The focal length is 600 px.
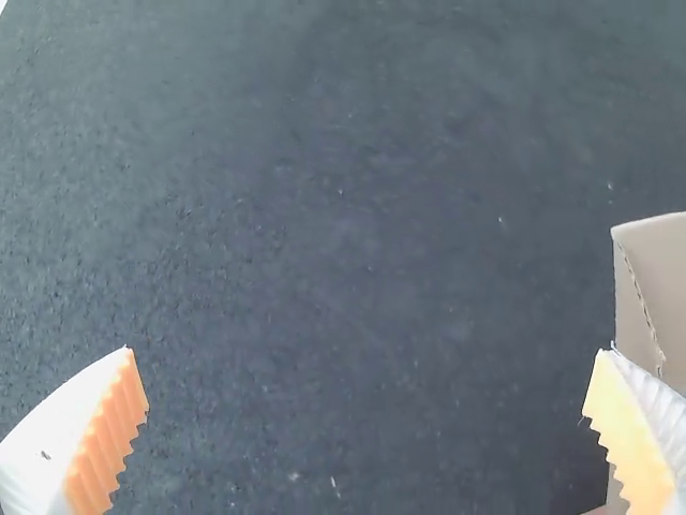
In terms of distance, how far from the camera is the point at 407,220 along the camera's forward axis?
0.33 meters

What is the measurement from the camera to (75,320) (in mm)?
303

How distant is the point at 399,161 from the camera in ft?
1.14

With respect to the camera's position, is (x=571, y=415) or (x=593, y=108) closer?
(x=571, y=415)

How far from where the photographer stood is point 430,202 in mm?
337

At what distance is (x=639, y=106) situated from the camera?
374 millimetres

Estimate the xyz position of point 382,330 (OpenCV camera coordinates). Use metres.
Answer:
(0.006, 0.033, 0.308)

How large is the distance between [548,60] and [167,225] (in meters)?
0.28

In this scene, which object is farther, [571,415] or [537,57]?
[537,57]

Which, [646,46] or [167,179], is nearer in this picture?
[167,179]

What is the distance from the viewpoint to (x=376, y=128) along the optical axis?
0.35 metres

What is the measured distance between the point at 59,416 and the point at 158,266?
9.06 inches

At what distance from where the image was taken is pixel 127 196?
33.3 cm

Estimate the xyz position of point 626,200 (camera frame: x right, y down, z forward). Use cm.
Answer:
(16.4, -4.3, 34.4)

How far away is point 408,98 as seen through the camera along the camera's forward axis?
36.5 centimetres

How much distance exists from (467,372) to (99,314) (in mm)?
207

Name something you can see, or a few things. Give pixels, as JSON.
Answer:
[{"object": "cardboard", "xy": [649, 302]}]

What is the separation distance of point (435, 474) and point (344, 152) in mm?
191
